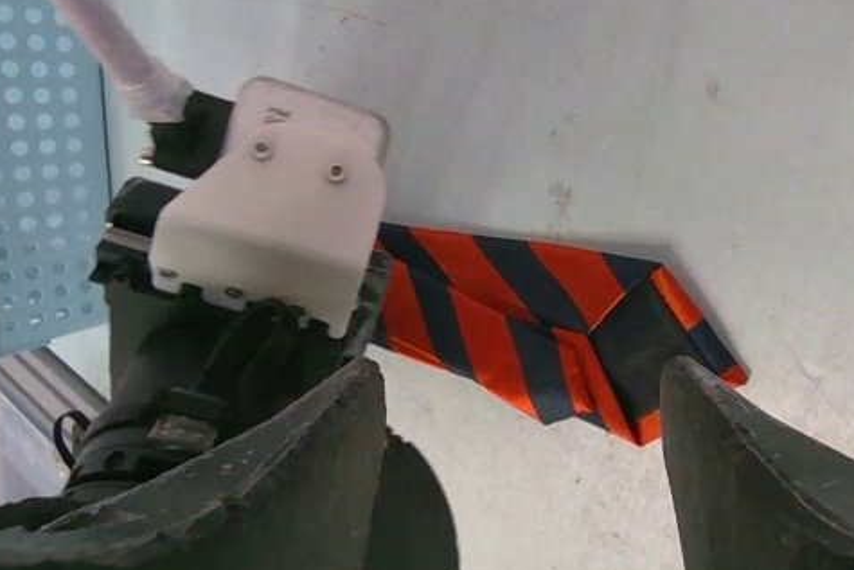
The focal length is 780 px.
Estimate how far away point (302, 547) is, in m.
0.10
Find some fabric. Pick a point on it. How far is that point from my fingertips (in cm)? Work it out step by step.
Where the fingertips would meet: at (518, 373), depth ≈ 14.9 cm
Fabric: at (556, 322), depth ≈ 30.3 cm
Ahead = object depth - fingertip depth = 30.3 - 14.9 = 15.4 cm
Right of the fingertips ≈ 1.4 cm
Down from the fingertips ≈ -0.1 cm
Total distance = √(ahead² + right² + down²) = √(15.4² + 1.4² + (-0.1)²) = 15.5 cm
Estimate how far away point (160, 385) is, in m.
0.23
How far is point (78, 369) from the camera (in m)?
0.57
